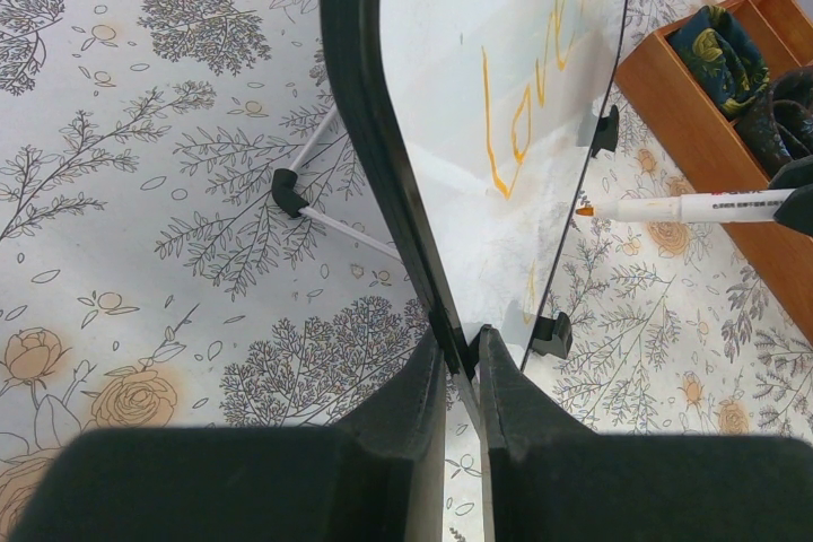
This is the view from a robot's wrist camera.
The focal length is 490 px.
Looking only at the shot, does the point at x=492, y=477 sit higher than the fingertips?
No
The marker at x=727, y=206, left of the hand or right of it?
Right
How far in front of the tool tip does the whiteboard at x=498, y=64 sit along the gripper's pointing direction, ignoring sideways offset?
3 centimetres
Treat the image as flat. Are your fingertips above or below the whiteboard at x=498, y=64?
Below
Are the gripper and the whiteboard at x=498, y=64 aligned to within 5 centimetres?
No
